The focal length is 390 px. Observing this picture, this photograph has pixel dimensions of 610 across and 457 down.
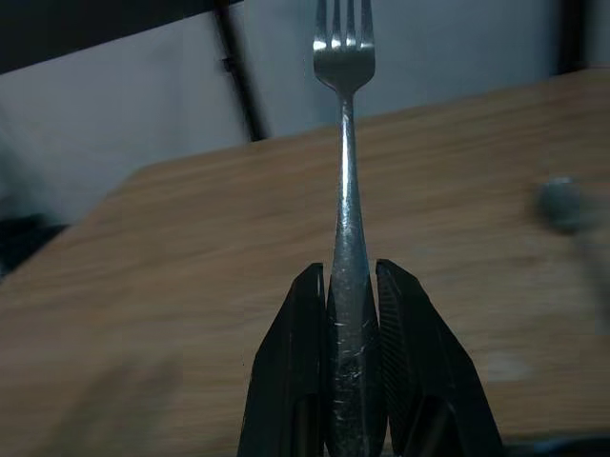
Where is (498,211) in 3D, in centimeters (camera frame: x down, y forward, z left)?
(-1.0, 30.7, -15.5)

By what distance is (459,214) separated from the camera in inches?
12.58

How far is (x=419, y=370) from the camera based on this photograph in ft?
0.22

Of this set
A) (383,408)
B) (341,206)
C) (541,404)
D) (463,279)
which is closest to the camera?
(383,408)

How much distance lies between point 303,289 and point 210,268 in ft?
0.89

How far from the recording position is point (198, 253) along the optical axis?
1.239 feet

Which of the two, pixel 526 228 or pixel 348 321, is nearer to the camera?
pixel 348 321

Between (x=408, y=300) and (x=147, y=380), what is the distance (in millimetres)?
206

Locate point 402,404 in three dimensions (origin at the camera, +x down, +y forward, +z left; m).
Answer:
(0.033, 0.070, -0.018)

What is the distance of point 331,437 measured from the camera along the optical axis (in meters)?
0.07

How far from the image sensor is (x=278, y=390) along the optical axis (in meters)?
0.07

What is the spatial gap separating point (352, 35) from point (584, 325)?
18.1cm

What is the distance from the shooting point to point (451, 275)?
25.4 cm

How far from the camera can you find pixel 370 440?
0.07 m

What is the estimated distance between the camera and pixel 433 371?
6.7 centimetres

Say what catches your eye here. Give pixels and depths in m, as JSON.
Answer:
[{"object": "slim silver metal fork", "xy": [343, 239], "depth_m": 0.105}]

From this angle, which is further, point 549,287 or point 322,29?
point 549,287

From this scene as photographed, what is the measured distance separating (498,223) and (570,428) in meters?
0.17
